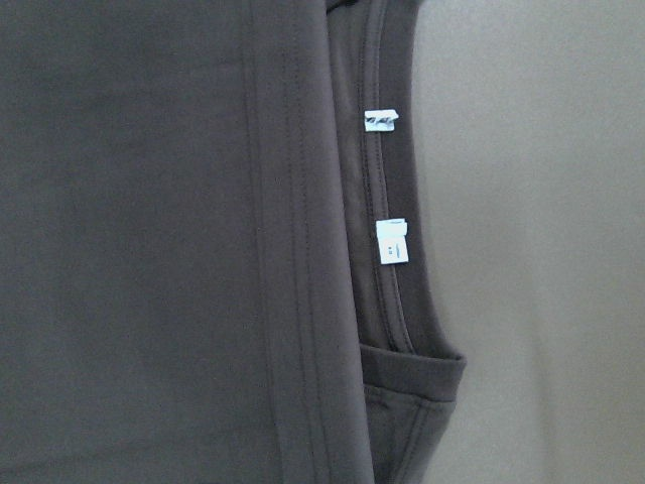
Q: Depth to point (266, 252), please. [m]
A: Approximately 0.208 meters.
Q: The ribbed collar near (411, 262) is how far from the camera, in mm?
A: Looks like 204 millimeters.
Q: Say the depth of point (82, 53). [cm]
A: 21.5 centimeters from the camera.
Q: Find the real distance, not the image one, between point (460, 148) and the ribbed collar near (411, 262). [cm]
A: The distance is about 5.5 centimeters.
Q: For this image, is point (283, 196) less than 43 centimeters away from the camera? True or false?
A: true
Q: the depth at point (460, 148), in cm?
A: The camera is 20.7 centimeters from point (460, 148).
